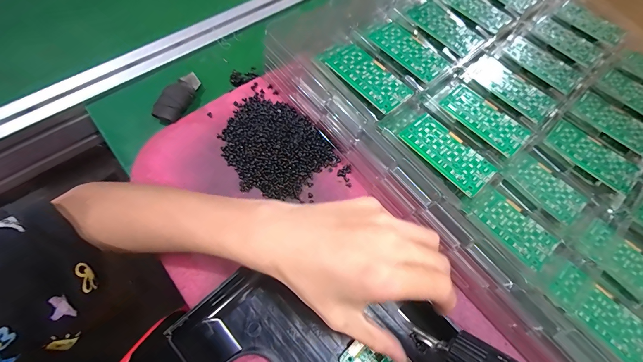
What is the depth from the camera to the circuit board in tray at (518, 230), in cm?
30.7
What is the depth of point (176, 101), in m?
0.361
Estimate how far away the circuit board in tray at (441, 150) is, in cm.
31.4
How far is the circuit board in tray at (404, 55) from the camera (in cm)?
36.3
